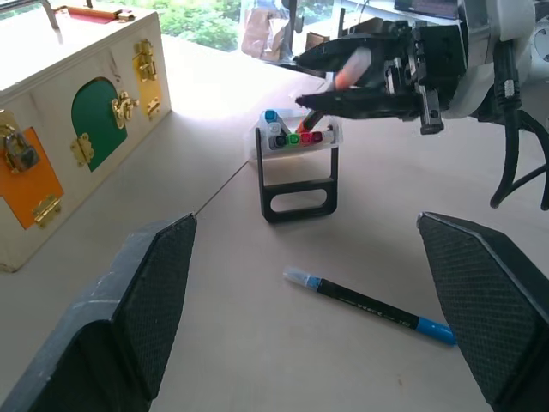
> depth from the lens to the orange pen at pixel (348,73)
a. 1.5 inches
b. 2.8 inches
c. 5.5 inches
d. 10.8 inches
d.
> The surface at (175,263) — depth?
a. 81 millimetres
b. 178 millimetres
a.
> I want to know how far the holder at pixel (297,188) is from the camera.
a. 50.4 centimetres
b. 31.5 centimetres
b.
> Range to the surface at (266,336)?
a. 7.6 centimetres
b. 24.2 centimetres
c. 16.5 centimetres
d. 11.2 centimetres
b.
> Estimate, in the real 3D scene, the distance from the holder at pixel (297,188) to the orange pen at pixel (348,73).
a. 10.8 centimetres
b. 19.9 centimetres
a.
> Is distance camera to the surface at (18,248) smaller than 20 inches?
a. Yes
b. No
a.
